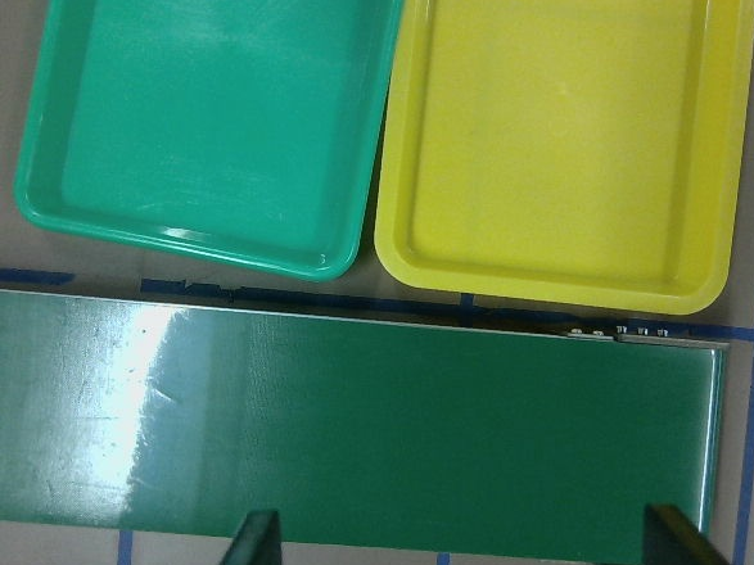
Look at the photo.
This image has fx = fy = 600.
how far r the fingers from the green tray @ (201, 126)
Measure in mm. Just the number. 386
How far do the arm's fingertips sit from the shallow yellow plastic tray @ (563, 150) (mm)? Just the number. 362
